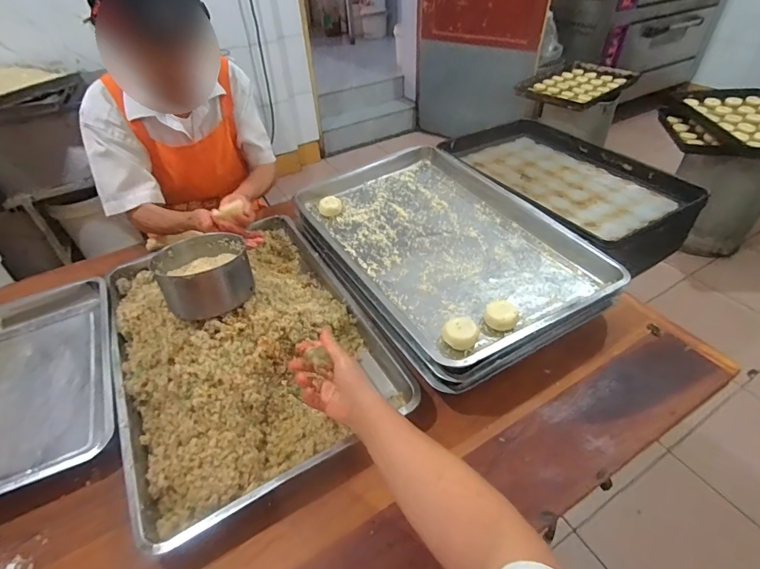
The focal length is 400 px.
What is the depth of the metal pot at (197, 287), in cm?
64.1
